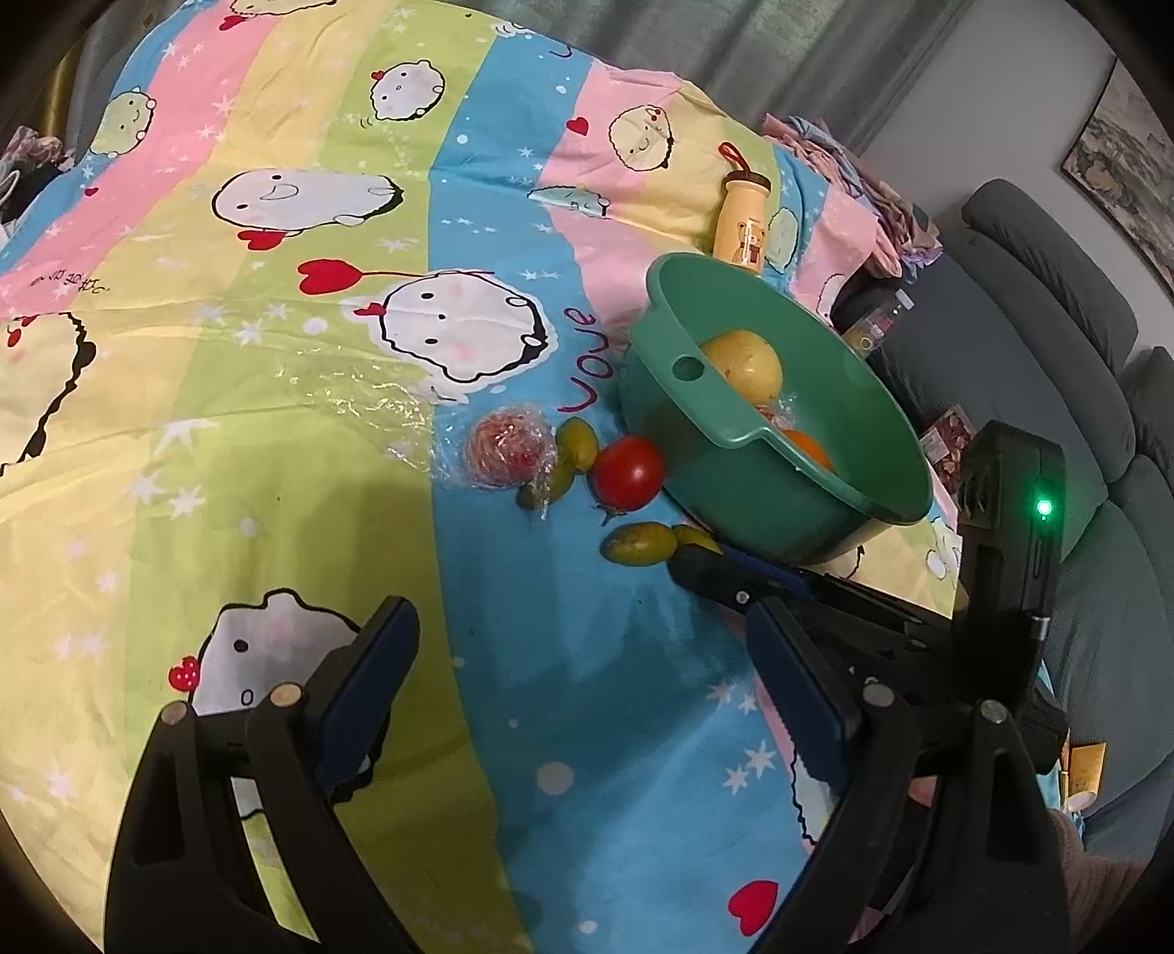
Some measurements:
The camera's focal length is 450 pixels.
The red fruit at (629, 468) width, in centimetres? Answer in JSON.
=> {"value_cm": 3.2}
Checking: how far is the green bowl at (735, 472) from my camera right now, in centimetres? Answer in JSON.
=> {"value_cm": 17.4}
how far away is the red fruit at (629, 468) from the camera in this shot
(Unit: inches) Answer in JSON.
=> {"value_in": 7.4}
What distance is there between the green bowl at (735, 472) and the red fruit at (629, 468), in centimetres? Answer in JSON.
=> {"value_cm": 4.4}
